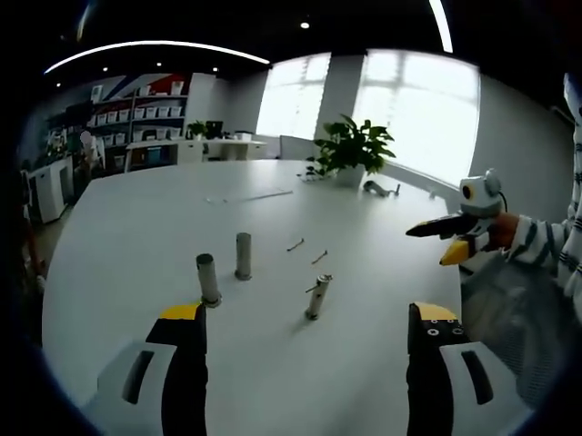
Which is nearer in depth, pixel [405, 156] or pixel [169, 126]? Tell me briefly.
Answer:
That's pixel [405, 156].
Can you tell if pixel [143, 161] is more than 5 ft away from the camera? (Y/N)
Answer:
Y
How far do you reckon pixel [143, 161] is from pixel [387, 341] in feet? A rough figure will do. Tell me briefly.
Answer:
My estimate is 17 ft.
Estimate the camera's range to pixel [313, 184]. Report lengths in feet. A rough figure will do. Tell me briefly.
Answer:
That's 3 ft.
Pixel [268, 175] closer than 1.3 ft to the lens? (Y/N)
Answer:
N
hey which is further back, pixel [387, 341] or pixel [369, 63]
Tell me briefly.
Answer:
Pixel [369, 63] lies farther out.
